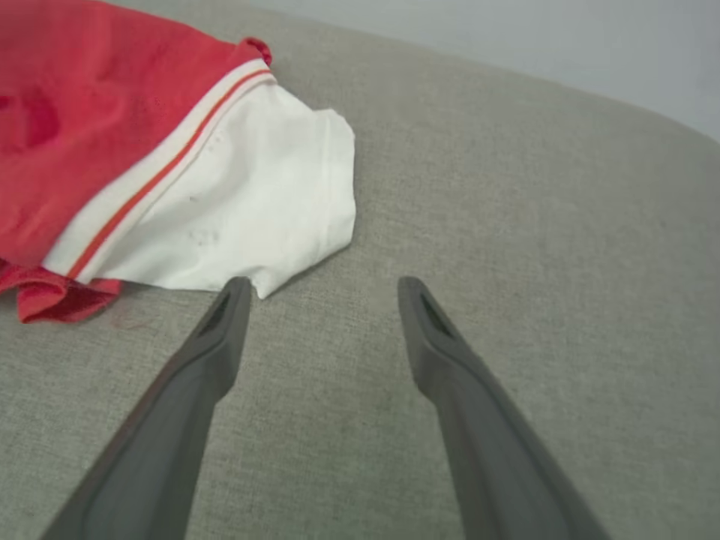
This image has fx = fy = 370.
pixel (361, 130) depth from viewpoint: 230 mm
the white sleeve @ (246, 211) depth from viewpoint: 173 mm
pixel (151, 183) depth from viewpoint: 151 mm
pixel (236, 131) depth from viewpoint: 178 mm
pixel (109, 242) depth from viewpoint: 131 mm
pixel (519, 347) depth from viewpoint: 187 mm
